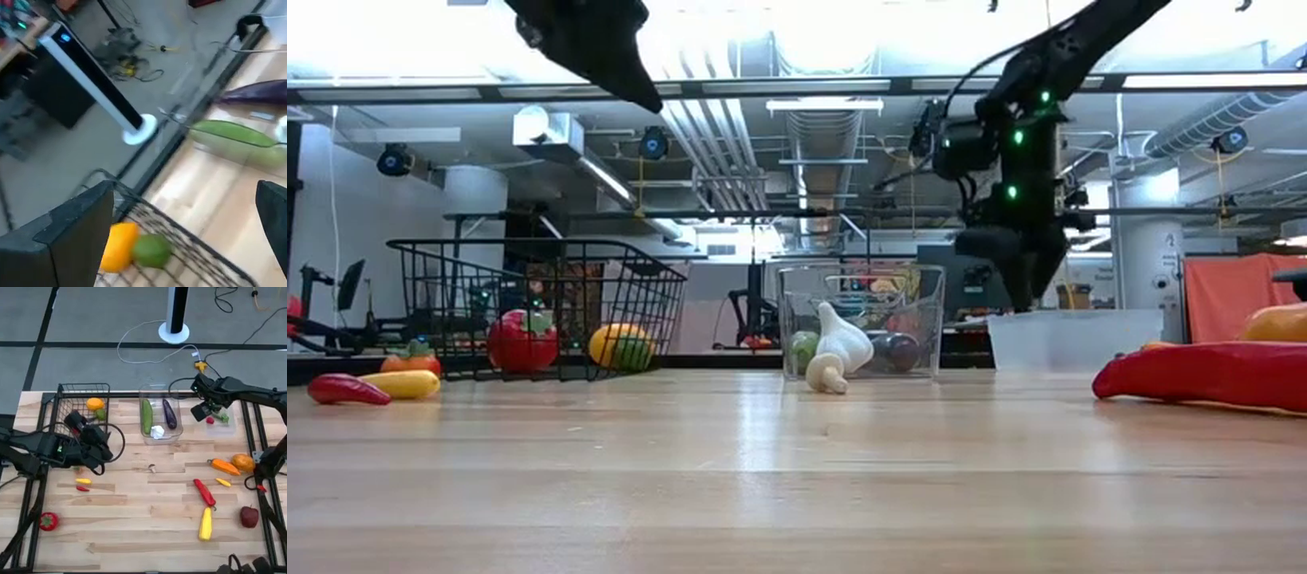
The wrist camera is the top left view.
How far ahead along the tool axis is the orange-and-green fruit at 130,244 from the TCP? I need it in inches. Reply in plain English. Projected onto the approach axis, the distance from the fingertips to the orange-and-green fruit at 130,244 comes to 8.1 inches.
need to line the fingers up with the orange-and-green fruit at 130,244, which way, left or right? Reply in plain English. The side of the gripper that the orange-and-green fruit at 130,244 is on is the left.
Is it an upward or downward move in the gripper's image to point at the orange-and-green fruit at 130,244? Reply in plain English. Seen from the hand camera, aiming at the orange-and-green fruit at 130,244 calls for a shift down.
